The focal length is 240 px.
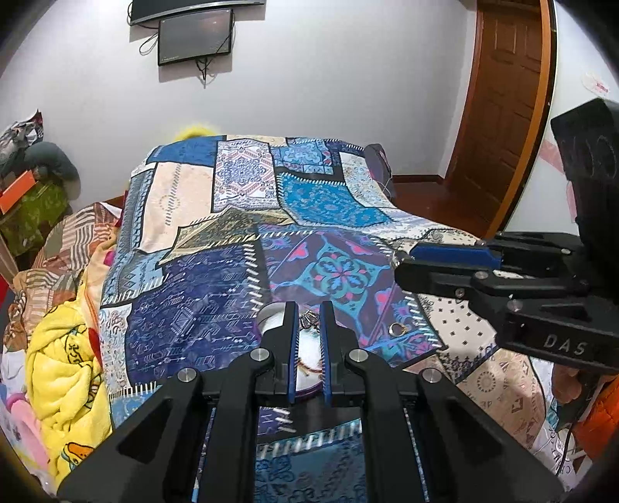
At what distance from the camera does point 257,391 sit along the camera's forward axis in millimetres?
65

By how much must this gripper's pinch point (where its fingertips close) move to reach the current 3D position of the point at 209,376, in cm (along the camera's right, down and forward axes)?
(-3.5, 0.9, -6.1)

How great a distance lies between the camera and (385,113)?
1.478 m

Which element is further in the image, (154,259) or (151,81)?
(151,81)

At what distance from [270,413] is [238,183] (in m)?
0.541

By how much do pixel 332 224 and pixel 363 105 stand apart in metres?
1.344

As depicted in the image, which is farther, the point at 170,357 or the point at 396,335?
the point at 396,335

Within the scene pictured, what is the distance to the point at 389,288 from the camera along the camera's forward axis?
310 mm

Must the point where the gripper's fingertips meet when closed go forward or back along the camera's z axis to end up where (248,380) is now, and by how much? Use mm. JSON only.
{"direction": "back", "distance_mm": 65}

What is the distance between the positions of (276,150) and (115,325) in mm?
644

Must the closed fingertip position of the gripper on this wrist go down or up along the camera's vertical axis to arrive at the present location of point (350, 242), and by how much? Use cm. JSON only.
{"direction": "up", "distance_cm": 4.5}

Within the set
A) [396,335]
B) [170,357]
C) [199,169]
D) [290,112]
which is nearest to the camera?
[170,357]

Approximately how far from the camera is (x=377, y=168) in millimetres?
1503

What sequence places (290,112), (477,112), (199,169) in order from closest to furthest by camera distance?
(199,169) < (290,112) < (477,112)

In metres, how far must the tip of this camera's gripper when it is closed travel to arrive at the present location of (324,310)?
0.021

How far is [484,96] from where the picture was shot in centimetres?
126.6

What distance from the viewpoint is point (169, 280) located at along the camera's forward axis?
284mm

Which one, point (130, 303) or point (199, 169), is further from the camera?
point (199, 169)

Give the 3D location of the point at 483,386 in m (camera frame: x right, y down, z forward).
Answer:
(0.212, 0.168, 0.197)

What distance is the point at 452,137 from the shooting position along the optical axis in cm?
175.0

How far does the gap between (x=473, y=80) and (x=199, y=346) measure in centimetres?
242.2

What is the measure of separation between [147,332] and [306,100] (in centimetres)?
146.0

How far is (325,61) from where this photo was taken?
110.7 cm

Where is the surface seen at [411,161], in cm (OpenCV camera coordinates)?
(88.6, -77.3, 186.2)

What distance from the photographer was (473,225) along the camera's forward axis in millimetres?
1611

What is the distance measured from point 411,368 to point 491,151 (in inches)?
79.62

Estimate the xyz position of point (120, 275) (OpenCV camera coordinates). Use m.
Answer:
(-0.315, 0.043, 0.298)
